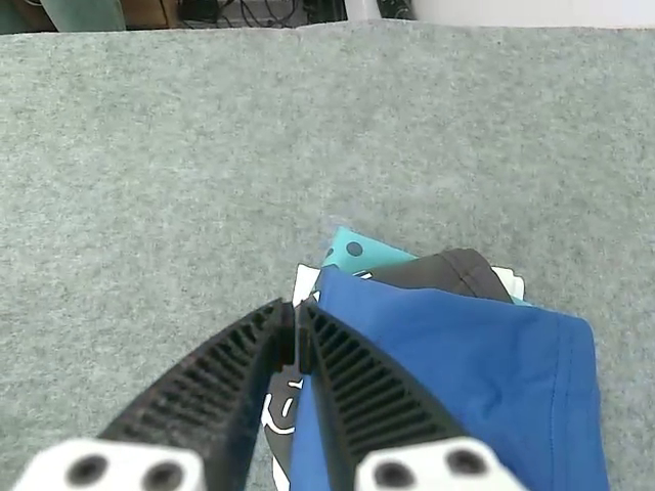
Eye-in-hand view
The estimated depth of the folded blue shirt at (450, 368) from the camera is 25.6 cm.
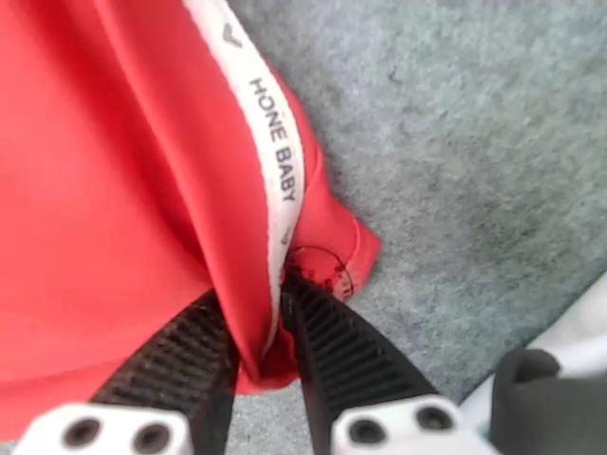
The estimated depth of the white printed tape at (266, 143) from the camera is 9.7 cm.
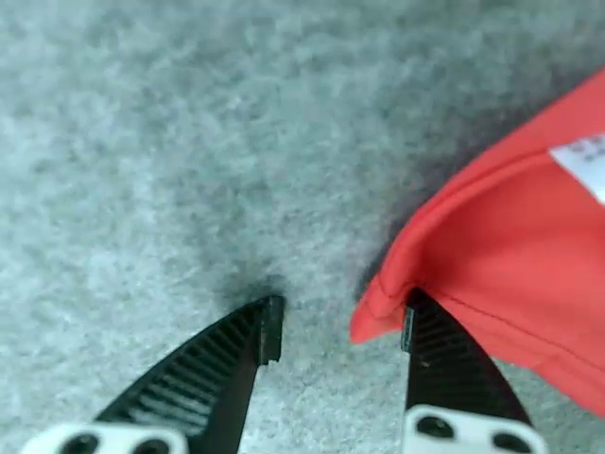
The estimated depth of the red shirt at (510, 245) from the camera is 11.1 cm.
